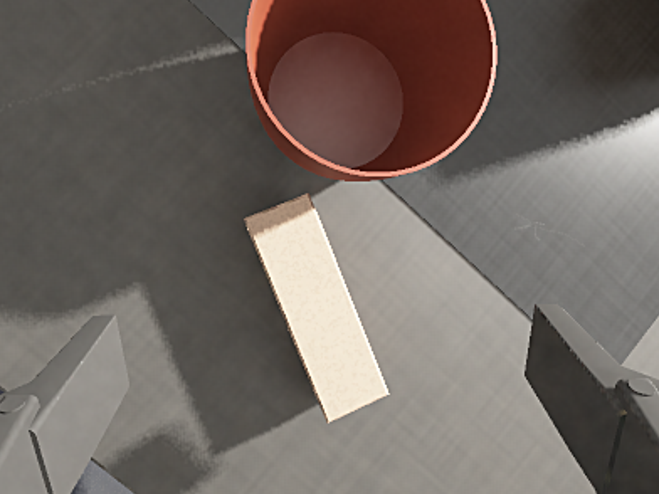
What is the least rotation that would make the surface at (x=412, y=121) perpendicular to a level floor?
14 deg
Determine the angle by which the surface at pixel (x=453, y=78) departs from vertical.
5 deg
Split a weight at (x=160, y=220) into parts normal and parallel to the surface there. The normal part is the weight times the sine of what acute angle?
90 deg
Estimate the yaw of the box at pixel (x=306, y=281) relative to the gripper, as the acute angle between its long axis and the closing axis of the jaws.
69 deg
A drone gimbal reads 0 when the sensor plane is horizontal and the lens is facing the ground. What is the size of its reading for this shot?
10 deg
